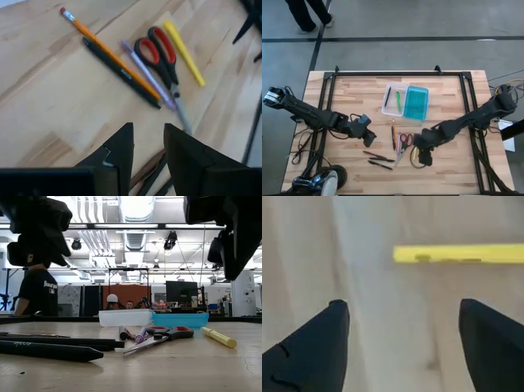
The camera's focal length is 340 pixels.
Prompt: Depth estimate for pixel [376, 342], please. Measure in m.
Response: 0.203

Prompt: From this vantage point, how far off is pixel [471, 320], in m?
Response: 0.097

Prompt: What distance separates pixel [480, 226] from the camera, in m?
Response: 0.176

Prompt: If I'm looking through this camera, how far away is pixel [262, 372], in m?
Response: 0.062

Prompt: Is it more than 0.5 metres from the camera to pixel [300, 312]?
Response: No.

